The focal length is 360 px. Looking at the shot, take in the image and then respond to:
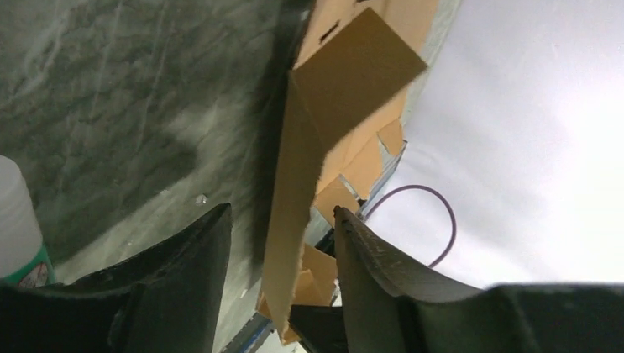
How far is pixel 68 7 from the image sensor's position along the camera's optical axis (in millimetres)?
81

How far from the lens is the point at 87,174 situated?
0.358ft

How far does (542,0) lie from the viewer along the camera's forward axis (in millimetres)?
501

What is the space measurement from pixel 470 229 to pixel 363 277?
71.3cm

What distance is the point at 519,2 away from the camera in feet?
1.69

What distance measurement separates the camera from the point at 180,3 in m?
0.11

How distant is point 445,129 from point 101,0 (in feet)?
2.12

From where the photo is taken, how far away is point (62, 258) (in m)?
0.12

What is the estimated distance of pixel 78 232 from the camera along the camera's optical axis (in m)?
0.12

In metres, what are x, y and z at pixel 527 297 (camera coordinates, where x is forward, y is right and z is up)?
(0.034, 0.020, -0.011)

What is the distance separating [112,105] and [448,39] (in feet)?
1.93

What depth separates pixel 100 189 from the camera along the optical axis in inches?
4.59

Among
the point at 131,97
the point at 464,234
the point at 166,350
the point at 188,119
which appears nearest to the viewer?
the point at 166,350

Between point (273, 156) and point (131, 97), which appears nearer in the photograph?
point (131, 97)

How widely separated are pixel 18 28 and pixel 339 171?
0.29 meters

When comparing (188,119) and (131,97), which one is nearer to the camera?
(131,97)

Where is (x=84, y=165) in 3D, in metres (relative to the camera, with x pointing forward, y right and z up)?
(0.106, -0.069, 0.003)

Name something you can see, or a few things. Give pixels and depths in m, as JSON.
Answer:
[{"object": "green label", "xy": [34, 273], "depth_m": 0.087}]
